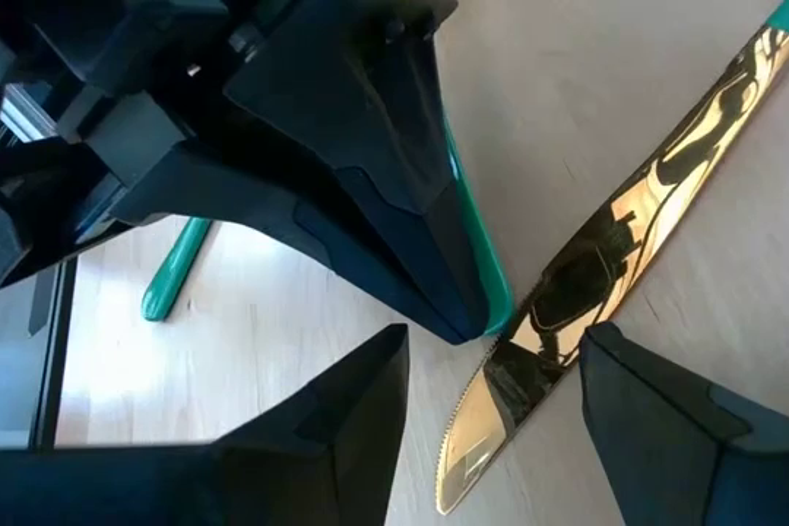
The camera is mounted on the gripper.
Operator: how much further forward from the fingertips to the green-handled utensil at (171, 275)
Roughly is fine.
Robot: About 0.10 meters, forward only.
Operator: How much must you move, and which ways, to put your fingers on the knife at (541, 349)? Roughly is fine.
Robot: The fingertips need to go 0.01 meters right, 0.01 meters down and 0.01 meters forward.
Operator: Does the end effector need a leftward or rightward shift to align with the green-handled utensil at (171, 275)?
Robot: left
